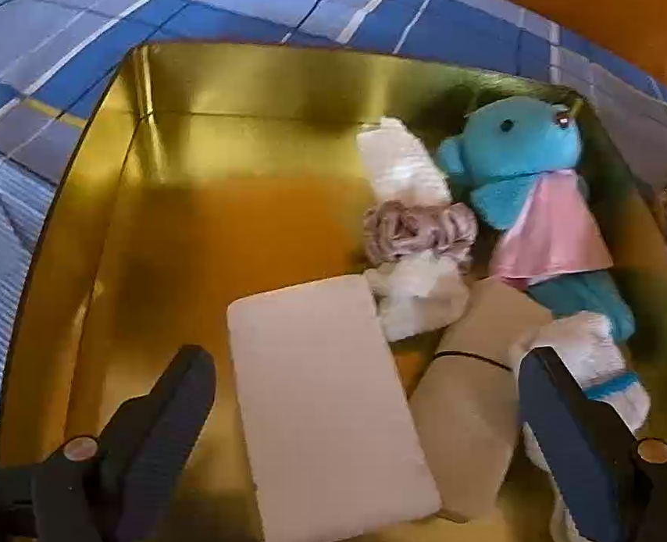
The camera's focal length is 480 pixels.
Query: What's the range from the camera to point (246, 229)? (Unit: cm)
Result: Approximately 23.2 cm.
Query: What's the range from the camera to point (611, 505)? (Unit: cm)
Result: Approximately 6.3 cm.
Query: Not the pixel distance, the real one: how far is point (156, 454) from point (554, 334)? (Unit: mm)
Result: Approximately 145 mm.
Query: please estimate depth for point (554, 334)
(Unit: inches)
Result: Approximately 6.6 in.
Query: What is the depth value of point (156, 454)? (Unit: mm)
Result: Approximately 83 mm.
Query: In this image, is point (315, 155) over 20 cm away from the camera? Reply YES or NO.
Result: YES.
